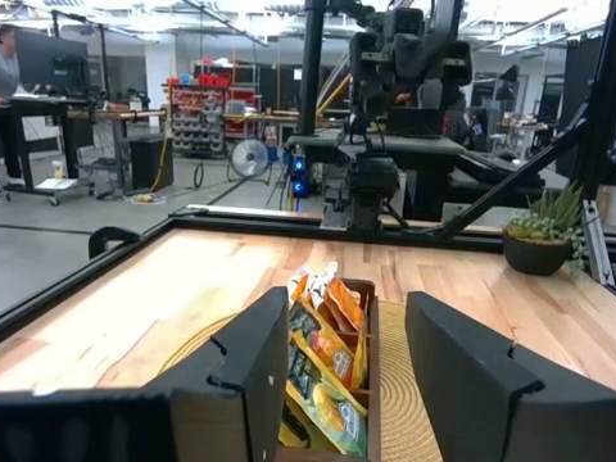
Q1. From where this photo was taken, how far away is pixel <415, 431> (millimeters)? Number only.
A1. 338

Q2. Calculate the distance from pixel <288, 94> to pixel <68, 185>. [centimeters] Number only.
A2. 246.3

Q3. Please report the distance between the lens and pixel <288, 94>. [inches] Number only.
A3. 187.0

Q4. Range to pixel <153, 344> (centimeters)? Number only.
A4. 43.7

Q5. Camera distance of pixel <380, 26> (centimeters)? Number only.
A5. 55.7

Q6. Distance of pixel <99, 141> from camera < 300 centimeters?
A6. no

